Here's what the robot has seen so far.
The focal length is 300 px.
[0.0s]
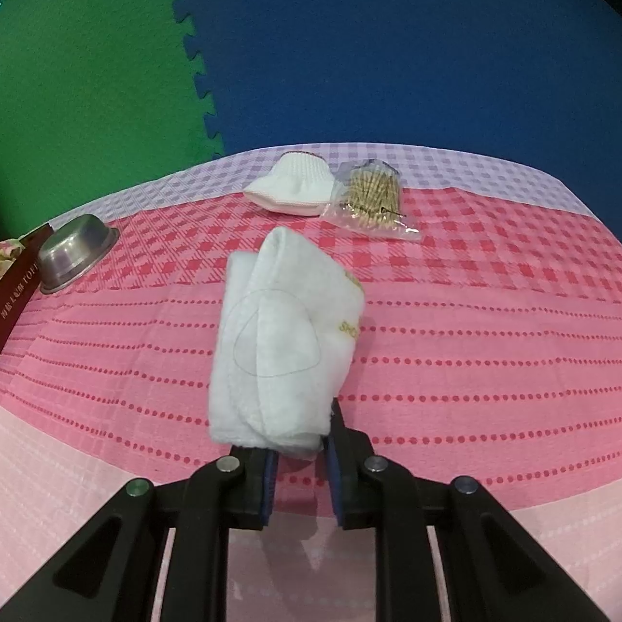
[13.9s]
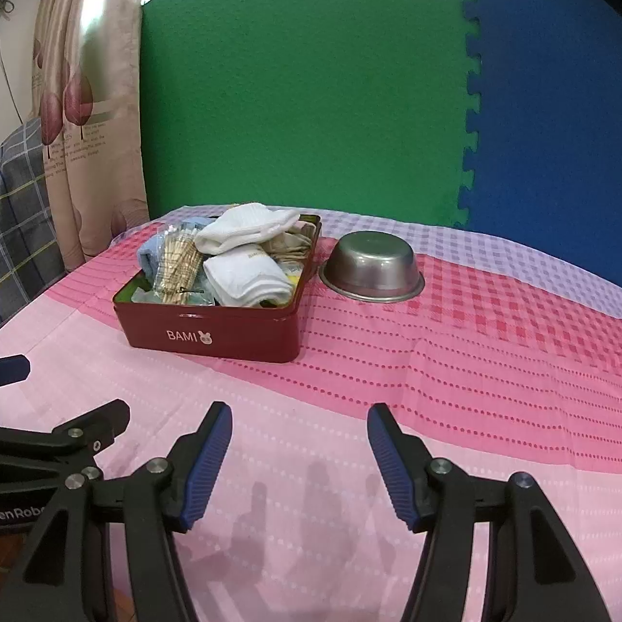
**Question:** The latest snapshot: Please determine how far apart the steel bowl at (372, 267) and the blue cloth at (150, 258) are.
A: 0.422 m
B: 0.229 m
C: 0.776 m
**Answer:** B

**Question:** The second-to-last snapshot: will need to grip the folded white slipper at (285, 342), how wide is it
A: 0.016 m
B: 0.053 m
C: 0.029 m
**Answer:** B

